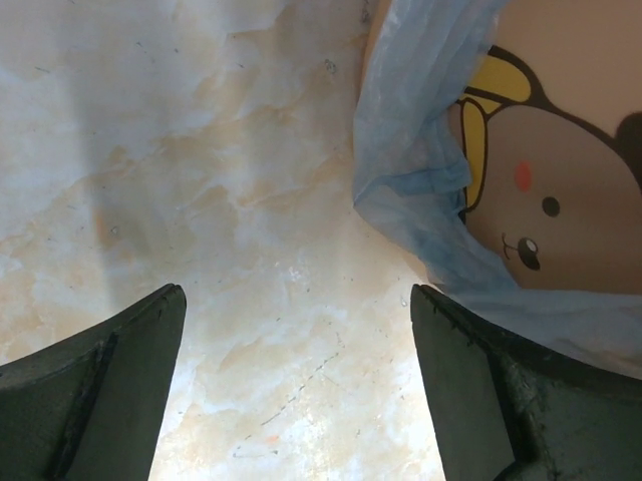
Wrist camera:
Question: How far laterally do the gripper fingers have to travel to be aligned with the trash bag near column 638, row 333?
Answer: Right 0.082 m

